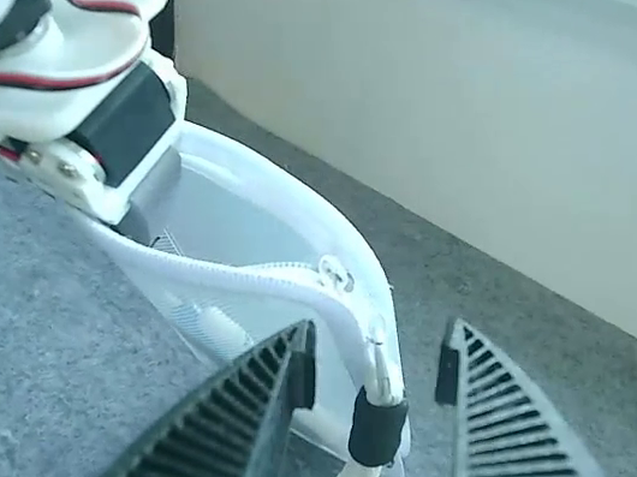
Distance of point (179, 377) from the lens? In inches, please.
13.7 in
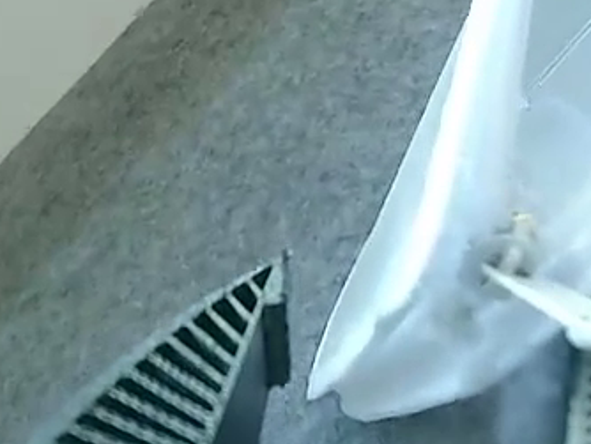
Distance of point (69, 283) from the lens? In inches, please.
15.6 in
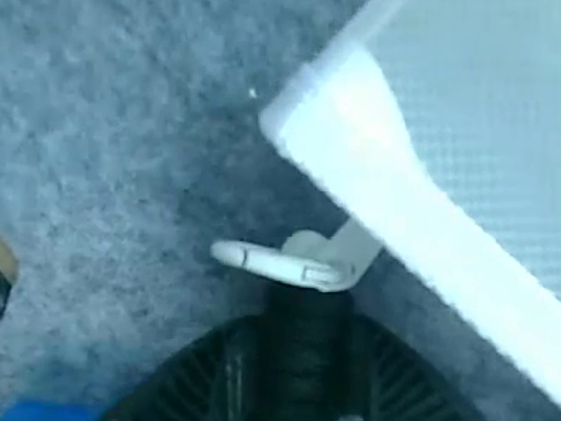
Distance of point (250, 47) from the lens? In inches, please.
4.5 in
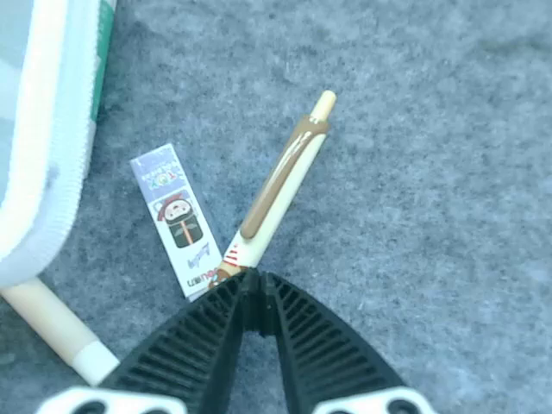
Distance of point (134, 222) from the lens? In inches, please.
5.8 in
